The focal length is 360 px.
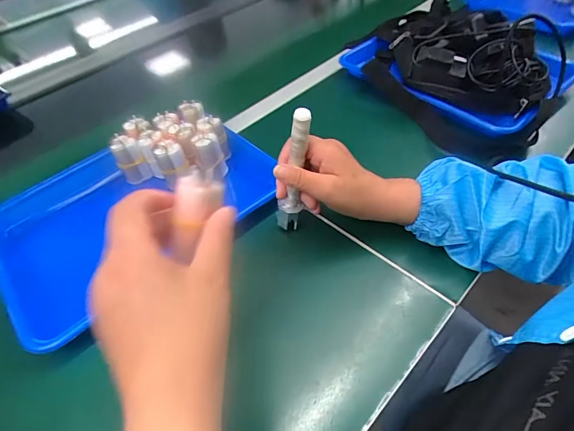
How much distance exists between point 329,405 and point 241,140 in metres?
0.385

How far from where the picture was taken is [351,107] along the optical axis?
63.0cm

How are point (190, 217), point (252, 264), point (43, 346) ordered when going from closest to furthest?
point (190, 217) < point (43, 346) < point (252, 264)

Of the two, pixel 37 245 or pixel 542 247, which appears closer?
pixel 542 247

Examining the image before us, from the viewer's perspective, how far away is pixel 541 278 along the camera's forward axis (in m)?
0.367

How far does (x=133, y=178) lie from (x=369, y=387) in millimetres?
432

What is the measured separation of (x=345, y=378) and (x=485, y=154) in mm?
363

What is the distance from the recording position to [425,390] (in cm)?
45.1

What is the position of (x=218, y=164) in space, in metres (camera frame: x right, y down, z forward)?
(-0.093, -0.071, 0.504)

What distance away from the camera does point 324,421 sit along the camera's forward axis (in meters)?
0.486

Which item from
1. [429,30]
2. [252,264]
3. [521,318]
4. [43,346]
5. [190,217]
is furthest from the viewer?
[521,318]

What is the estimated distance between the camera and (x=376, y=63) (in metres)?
0.657

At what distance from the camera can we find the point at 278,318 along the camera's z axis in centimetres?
48.8

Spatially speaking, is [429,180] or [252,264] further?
[252,264]

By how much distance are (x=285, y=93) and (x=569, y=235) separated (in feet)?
1.646

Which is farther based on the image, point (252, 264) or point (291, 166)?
point (252, 264)

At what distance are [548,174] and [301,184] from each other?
0.254 metres

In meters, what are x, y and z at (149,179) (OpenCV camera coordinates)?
(-0.195, -0.052, 0.523)

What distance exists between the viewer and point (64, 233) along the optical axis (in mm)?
510

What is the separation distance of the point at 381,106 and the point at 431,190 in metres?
0.279

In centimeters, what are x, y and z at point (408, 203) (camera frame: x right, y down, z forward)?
(13.0, -1.3, 38.3)

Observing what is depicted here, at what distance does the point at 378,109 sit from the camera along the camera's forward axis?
609mm

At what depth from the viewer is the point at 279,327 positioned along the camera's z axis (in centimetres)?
49.2
